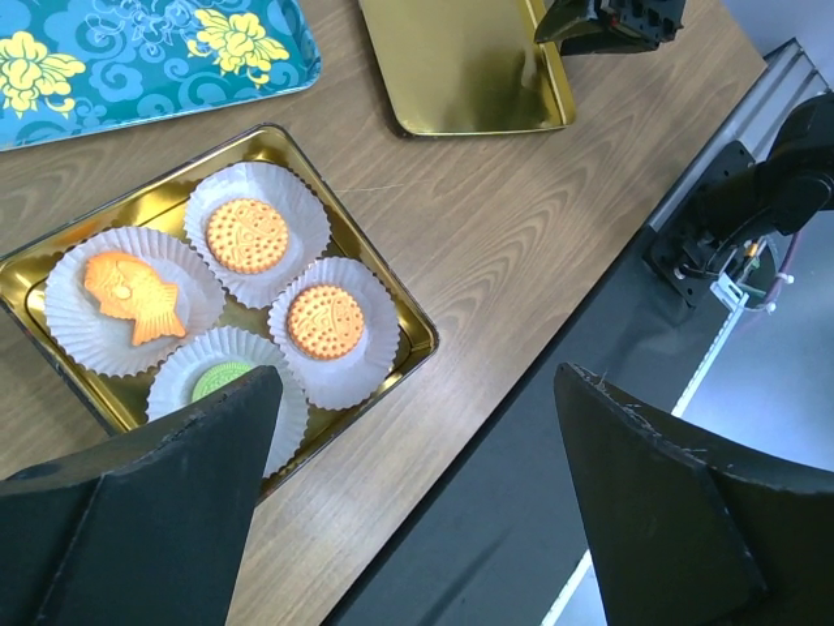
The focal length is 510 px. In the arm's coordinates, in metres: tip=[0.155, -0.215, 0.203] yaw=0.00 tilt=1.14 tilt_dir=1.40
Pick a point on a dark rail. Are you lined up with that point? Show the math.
Dark rail: pixel (528, 428)
Spot straight below the gripper: (315, 408)
Gap right in the image ≈ 0.163 m
Gap up in the image ≈ -0.011 m
Image right, in the arm's axes = (cos(yaw), sin(yaw)) = (cos(0.00), sin(0.00)) = (1.000, 0.000)
Image up, in the arm's axes = (-sin(yaw), cos(yaw)) = (0.000, 1.000)
Move = gap right * image right + gap up * image up = 0.163 * (1.000, 0.000) + (-0.011) * (0.000, 1.000) = (0.163, -0.011) m
New position = tip + move = (0.155, -0.215) + (0.163, -0.011) = (0.318, -0.226) m
Distance to move = sqrt(0.163^2 + (-0.011)^2) = 0.163 m
Lined up (within 0.02 m)? 0.163 >= 0.02, so no
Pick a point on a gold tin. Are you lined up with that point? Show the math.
Gold tin: pixel (420, 342)
Spot straight below the gripper: (315, 408)
Gap right in the image ≈ 0.061 m
Gap up in the image ≈ 0.041 m
Image right, in the arm's axes = (cos(yaw), sin(yaw)) = (cos(0.00), sin(0.00)) = (1.000, 0.000)
Image up, in the arm's axes = (-sin(yaw), cos(yaw)) = (0.000, 1.000)
Move = gap right * image right + gap up * image up = 0.061 * (1.000, 0.000) + 0.041 * (0.000, 1.000) = (0.061, 0.041) m
New position = tip + move = (0.155, -0.215) + (0.061, 0.041) = (0.216, -0.174) m
Distance to move = sqrt(0.061^2 + 0.041^2) = 0.073 m
Lined up (within 0.02 m)? 0.073 >= 0.02, so no
